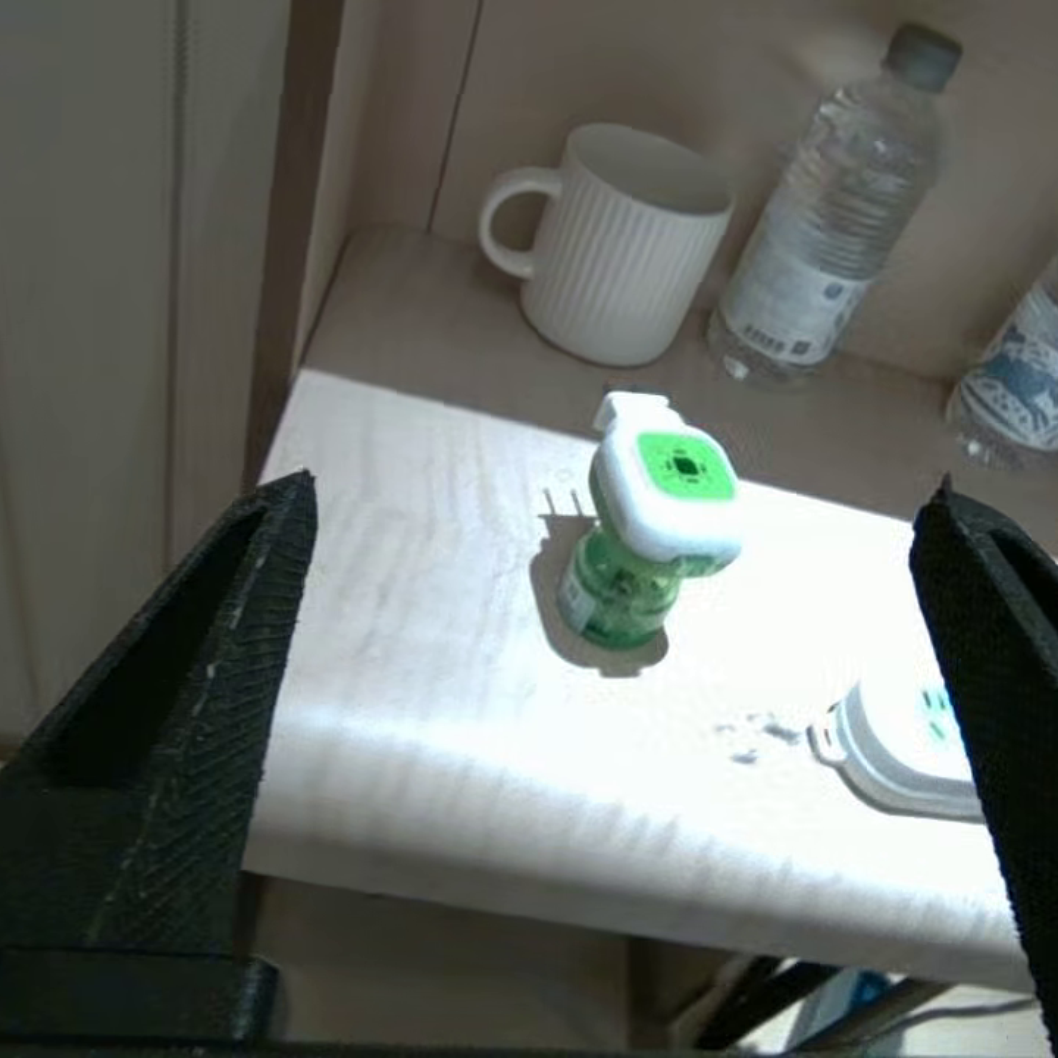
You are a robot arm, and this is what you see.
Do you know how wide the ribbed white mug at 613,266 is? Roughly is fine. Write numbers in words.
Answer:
One hundred thirteen millimetres.
